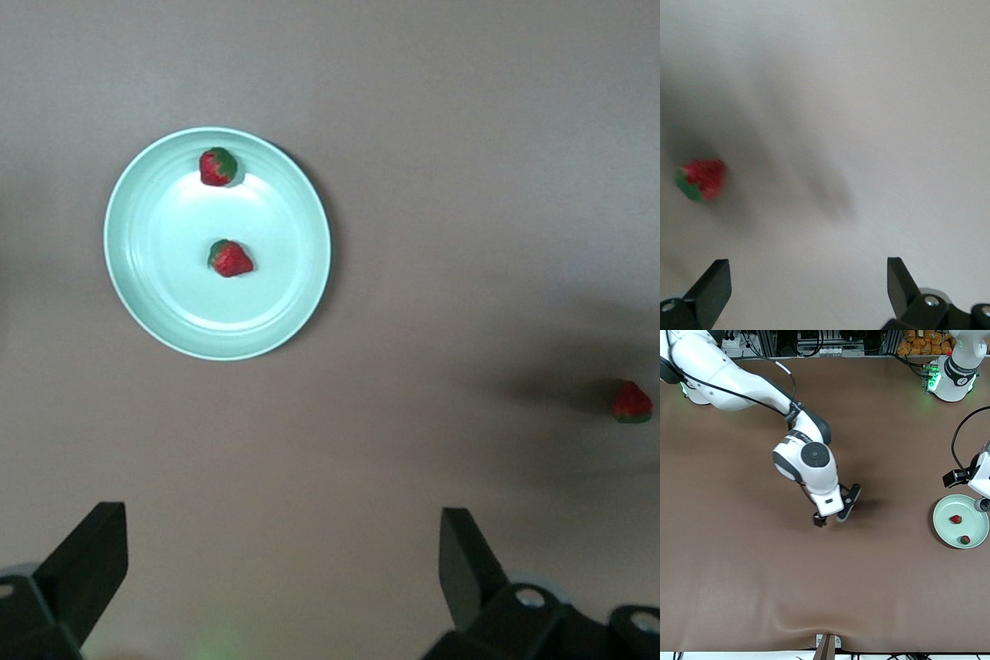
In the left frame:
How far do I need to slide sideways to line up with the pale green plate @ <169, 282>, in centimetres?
left by 12.6cm
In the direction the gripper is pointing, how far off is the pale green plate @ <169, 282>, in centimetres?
33.2cm
